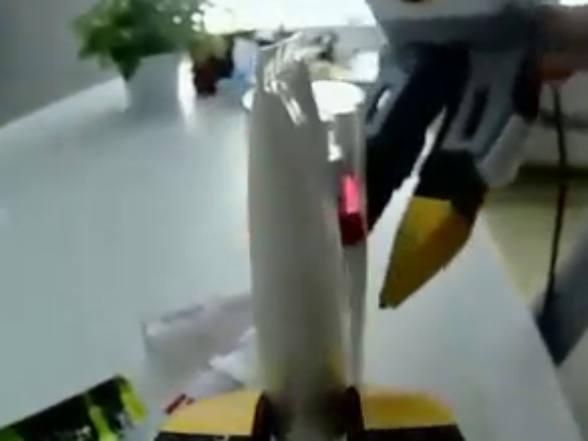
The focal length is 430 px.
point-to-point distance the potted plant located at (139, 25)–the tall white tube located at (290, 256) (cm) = 94.6
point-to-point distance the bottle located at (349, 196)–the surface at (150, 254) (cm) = 27.2
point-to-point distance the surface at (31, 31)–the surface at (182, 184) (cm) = 239.6
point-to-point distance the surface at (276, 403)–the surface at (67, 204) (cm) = 46.9
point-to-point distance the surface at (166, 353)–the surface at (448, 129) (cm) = 19.7
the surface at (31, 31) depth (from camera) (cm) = 205.5
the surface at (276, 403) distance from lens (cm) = 10.5
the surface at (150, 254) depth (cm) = 36.6
